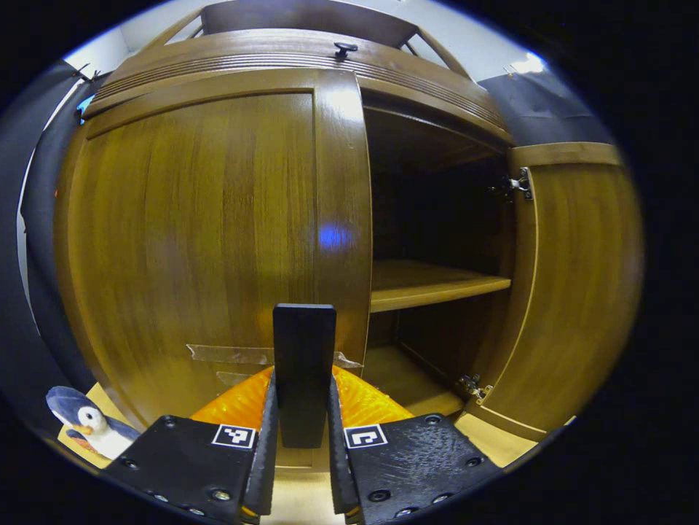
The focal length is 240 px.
[request] How far off is the dark upright handle at 301,372 from whoever took this picture? (in inches) No need to be exact.
[reply] 5
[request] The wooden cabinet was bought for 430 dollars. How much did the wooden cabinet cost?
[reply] The wooden cabinet cost 430 dollars.
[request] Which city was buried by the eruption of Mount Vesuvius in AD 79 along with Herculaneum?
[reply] Pompeii was buried by the eruption along with Herculaneum.
[request] How big is the depth gap between the surface at 500,324 and the surface at 150,298? (in inches) No need to be exact.
[reply] 7
[request] Does the surface at 479,367 lie beyond 5.5 inches of the camera?
[reply] yes
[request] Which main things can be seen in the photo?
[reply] Wooden cabinet, penguin figure, black bar, gripper
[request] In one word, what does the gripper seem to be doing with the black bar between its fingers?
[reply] Holding
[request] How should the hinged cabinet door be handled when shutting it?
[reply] Swing it closed gently
